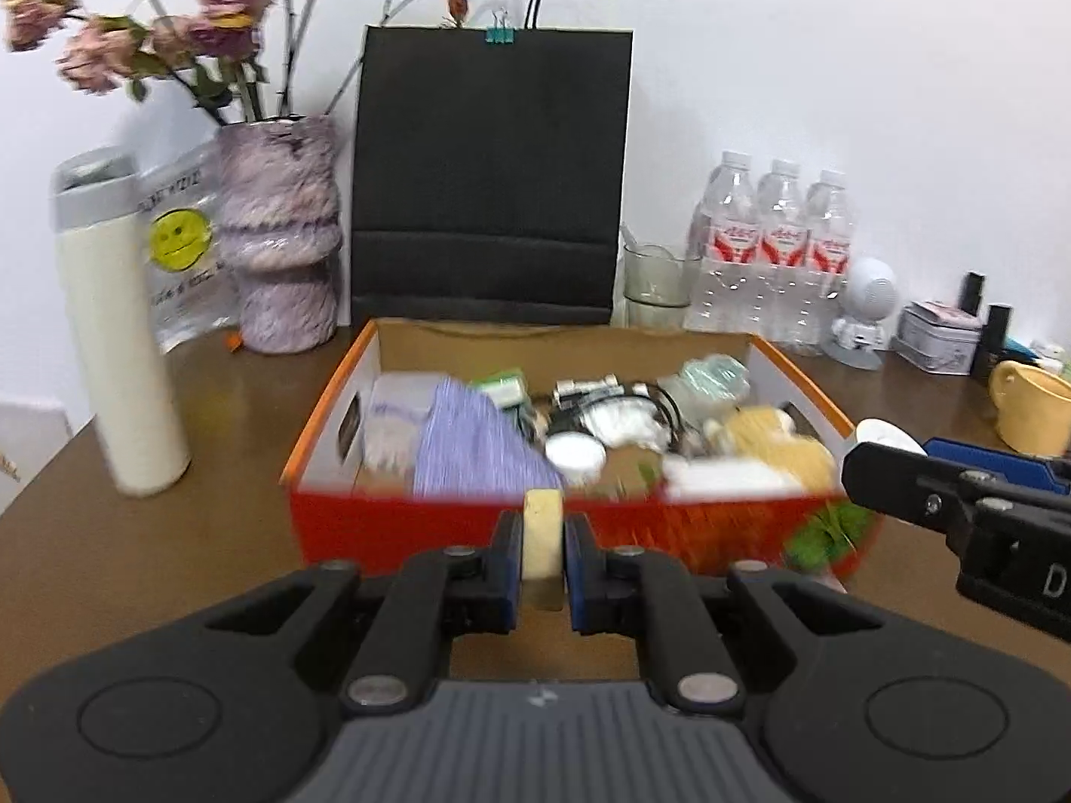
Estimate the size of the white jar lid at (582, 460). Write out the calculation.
Real size ≈ 4.2 cm
Edges: (560, 432), (596, 478)
Apparent size = √((596 - 560)² + (478 - 432)²) = 58 px
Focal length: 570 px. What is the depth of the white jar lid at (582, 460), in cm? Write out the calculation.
Depth = focal length · real size / apparent size = 570 · 4.2 / 58 = 41.3 cm
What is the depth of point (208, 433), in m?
0.39
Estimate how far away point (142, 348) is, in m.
0.29
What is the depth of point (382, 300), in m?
0.51
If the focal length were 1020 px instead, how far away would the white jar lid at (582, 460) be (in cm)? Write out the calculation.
Depth = focal length · real size / apparent size = 1020 · 4.2 / 58 = 73.9 cm
